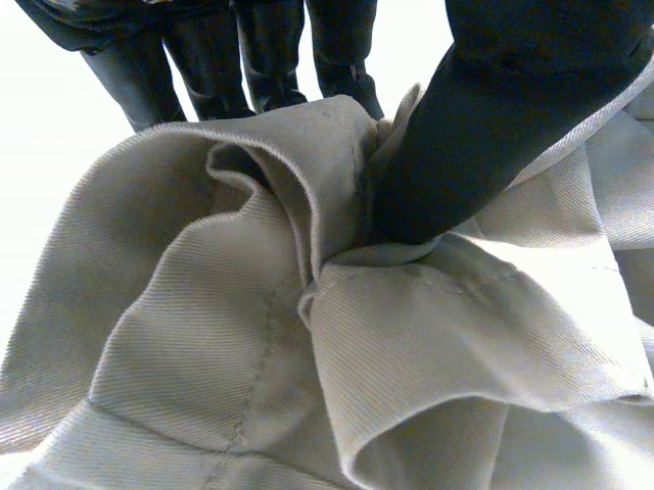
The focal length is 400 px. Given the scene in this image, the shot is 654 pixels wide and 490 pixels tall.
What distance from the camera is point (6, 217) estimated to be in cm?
60.3

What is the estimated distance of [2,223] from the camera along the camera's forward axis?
0.60 m

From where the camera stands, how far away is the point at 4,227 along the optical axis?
0.60 metres
